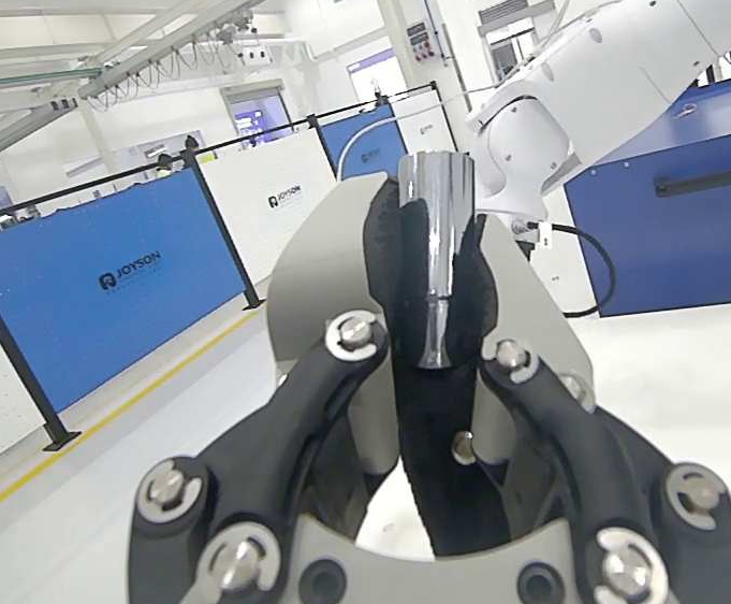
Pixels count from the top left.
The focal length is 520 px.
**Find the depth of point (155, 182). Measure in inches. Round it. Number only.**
132

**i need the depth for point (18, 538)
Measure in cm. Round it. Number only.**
211

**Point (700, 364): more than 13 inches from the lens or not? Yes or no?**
Yes

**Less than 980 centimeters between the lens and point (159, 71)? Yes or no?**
Yes

